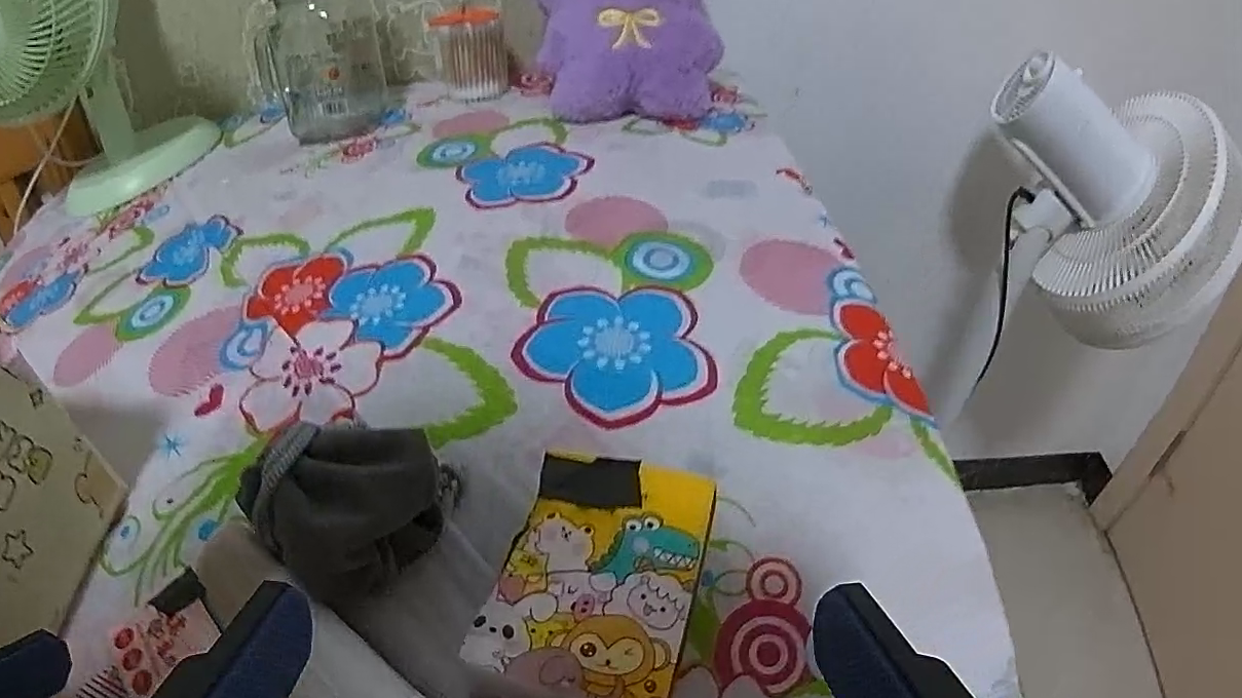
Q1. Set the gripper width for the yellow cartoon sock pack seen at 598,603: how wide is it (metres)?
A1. Approximately 0.049 m.

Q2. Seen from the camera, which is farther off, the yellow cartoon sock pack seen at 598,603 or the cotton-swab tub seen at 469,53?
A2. The cotton-swab tub, I'd say.

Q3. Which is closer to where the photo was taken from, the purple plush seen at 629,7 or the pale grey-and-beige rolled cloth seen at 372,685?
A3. The pale grey-and-beige rolled cloth is nearer the lens.

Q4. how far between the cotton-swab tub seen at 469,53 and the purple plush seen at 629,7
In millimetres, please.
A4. I get 141 mm.

